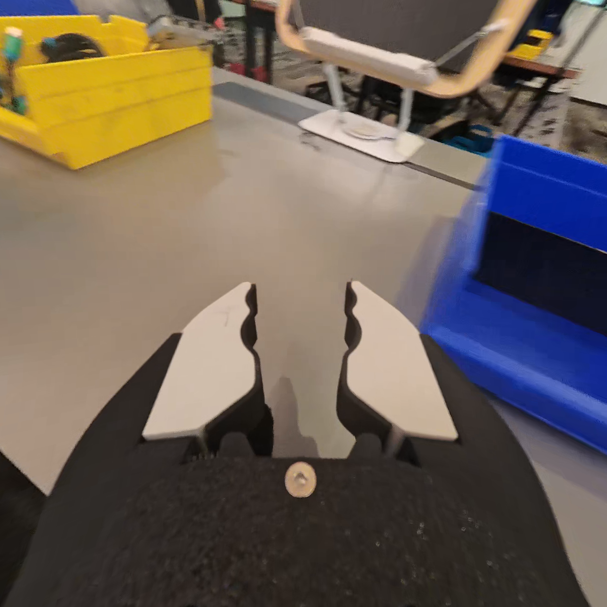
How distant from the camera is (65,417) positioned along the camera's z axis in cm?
16.3

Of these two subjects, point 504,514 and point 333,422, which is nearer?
point 504,514

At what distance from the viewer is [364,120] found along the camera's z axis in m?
0.571

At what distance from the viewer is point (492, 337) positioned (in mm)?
242

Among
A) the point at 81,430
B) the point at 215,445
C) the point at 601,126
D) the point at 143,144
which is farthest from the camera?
the point at 601,126

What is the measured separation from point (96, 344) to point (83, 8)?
1.174 metres

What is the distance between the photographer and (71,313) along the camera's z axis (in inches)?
8.18

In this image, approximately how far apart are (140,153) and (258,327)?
0.348 m

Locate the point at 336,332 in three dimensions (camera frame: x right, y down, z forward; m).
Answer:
(0.029, 0.026, 0.228)

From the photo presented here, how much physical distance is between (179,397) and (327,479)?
44mm

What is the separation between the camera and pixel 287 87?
2969 mm

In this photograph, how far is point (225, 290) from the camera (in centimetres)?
24.2

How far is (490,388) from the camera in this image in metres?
0.184

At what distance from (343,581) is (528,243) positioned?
0.981ft

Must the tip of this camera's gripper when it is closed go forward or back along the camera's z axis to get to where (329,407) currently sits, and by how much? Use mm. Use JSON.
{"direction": "forward", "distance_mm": 44}

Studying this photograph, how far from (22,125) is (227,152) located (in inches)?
9.16

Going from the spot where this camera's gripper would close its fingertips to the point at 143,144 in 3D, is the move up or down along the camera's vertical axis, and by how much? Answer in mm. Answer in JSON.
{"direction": "up", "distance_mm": 233}

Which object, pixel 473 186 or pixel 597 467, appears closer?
pixel 597 467

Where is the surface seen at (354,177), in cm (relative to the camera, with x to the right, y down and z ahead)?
(8.3, -20.4, 41.2)

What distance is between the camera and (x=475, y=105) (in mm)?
3388

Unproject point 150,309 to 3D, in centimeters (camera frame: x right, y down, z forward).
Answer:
(-13.2, 0.5, 21.9)

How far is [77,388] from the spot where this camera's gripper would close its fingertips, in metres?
0.172

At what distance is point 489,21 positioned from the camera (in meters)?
0.313

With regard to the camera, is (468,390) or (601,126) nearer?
(468,390)

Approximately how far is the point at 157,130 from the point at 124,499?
0.503m

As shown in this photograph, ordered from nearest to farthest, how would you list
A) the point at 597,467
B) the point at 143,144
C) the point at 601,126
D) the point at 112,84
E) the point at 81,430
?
the point at 81,430, the point at 597,467, the point at 112,84, the point at 143,144, the point at 601,126

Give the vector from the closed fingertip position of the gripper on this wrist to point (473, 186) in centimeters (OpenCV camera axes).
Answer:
(29.8, -19.5, 30.2)
